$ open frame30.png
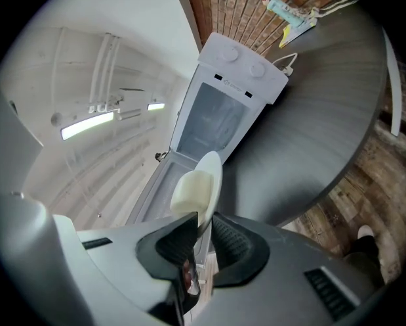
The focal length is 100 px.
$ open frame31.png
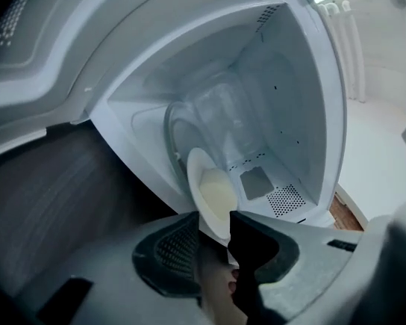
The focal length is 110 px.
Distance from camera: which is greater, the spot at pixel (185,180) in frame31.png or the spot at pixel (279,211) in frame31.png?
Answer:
The spot at pixel (279,211) in frame31.png lies farther out.
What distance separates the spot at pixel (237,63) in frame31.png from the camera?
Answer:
I'd estimate 0.20 m.
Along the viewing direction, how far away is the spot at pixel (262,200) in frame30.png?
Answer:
0.18 m from the camera.
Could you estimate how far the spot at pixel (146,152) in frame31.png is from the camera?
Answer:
I'd say 0.11 m.
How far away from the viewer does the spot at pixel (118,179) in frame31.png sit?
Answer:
Depth: 0.11 m.
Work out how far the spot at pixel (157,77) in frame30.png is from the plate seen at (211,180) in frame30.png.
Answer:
They're about 4.21 m apart.
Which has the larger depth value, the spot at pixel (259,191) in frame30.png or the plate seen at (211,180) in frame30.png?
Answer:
I think the spot at pixel (259,191) in frame30.png.
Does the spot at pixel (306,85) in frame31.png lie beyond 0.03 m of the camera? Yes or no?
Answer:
Yes
